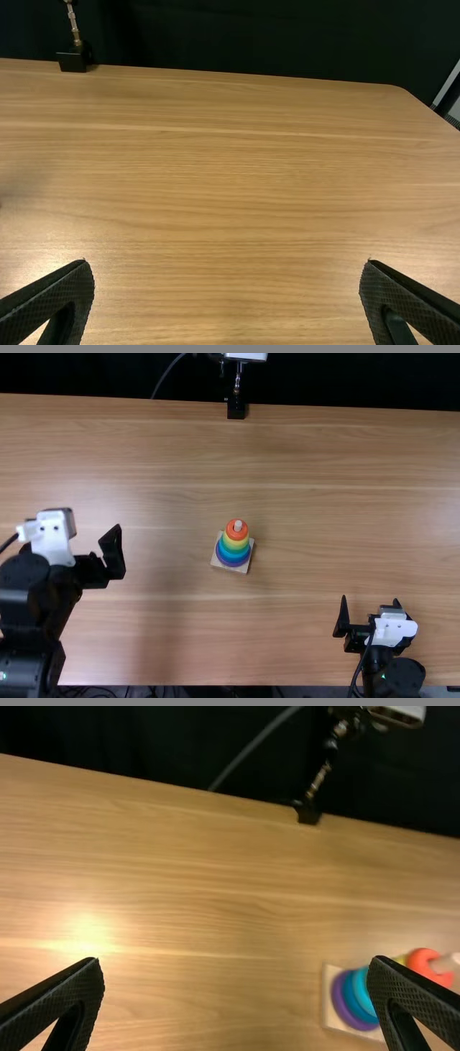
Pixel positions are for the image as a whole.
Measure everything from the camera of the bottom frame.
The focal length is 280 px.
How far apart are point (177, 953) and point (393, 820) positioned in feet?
2.45

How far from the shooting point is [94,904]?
1.284 ft

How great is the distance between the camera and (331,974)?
15.69 inches

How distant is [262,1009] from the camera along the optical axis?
1.208 feet

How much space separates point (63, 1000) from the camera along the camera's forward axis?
0.214ft

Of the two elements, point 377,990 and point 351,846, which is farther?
point 351,846

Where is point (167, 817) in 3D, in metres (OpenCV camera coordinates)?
(-0.120, -0.112, 0.522)

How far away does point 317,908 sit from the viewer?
1.603 ft

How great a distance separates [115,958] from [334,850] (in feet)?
1.51

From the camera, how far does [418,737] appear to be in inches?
24.83

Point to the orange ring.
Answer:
[426,967]

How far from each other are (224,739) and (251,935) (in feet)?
1.52

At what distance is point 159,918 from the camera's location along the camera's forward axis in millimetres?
405

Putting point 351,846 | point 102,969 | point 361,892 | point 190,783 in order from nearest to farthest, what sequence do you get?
1. point 102,969
2. point 361,892
3. point 351,846
4. point 190,783

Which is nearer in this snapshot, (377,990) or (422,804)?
(377,990)

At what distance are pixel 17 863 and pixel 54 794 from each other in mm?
153

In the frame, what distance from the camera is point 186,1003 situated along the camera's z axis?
34.9 cm

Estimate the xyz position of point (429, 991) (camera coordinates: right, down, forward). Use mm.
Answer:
(45, 26, 63)
